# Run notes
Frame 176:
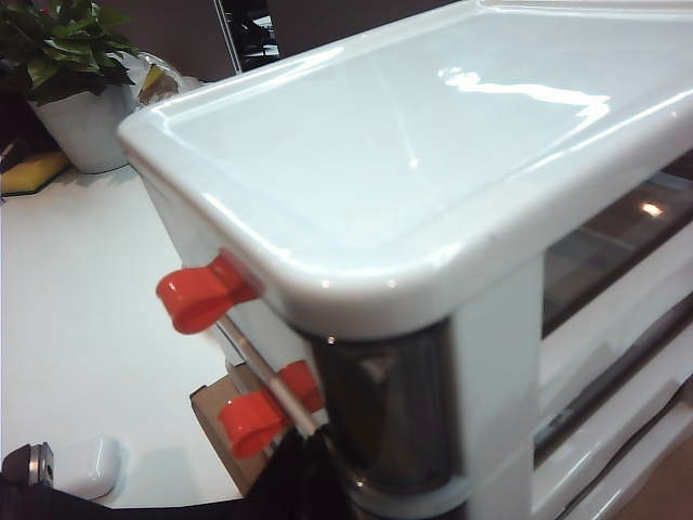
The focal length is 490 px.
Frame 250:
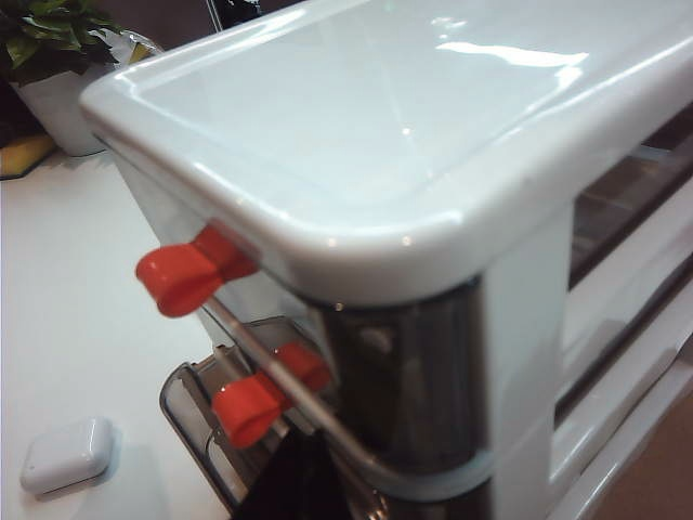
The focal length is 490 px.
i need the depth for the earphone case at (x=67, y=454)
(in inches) 12.8
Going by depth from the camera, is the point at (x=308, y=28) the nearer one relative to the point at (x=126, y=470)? Yes.
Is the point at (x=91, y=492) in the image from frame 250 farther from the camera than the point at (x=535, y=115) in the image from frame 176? Yes.
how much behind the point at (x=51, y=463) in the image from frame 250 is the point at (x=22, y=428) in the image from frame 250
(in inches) 2.2
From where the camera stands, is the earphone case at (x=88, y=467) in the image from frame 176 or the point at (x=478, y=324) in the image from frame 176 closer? point at (x=478, y=324) in the image from frame 176
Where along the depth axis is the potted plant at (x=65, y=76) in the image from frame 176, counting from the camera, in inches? 28.1
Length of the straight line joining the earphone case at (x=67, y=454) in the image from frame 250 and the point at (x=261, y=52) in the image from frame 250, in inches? 12.4
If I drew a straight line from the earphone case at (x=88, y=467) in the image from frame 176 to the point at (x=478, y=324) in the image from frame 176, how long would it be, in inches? 13.4
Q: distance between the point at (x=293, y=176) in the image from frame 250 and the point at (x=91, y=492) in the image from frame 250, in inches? 13.2
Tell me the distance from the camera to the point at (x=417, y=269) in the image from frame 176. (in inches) 2.8
